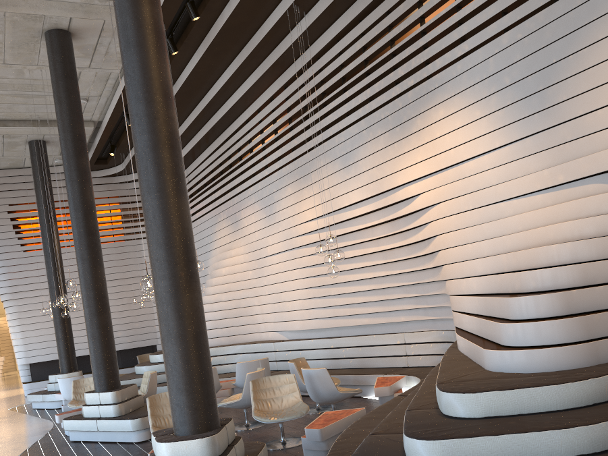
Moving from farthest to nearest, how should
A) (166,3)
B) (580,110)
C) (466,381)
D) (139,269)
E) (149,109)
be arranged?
(139,269), (166,3), (580,110), (149,109), (466,381)

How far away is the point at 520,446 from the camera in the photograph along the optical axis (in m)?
3.26

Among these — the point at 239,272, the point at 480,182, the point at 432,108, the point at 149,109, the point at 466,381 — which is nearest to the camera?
the point at 466,381

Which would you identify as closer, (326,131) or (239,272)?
(326,131)

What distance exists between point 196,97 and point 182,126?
5.11ft

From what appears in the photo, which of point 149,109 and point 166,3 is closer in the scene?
point 149,109

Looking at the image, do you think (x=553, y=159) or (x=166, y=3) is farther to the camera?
(x=166, y=3)

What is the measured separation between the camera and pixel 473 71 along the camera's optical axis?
21.1ft

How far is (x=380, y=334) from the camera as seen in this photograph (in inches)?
363

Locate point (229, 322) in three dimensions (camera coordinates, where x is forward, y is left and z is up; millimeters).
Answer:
(12011, 1518, -1920)

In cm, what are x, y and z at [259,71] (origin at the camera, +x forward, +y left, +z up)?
(1029, 75, 258)

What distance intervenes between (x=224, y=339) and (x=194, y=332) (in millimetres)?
7510

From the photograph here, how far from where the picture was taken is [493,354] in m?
4.33

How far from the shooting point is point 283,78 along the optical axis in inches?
404

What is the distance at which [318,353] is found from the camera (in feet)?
33.0

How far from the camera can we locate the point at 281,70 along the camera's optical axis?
10.2 metres

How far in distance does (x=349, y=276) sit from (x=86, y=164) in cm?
428

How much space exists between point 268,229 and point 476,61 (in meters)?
5.64

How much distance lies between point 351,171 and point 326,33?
204 centimetres

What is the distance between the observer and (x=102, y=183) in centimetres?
1681

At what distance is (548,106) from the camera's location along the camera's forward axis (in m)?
5.63

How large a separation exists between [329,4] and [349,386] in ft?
18.0

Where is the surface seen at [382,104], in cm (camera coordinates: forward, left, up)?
(792, -102, 157)
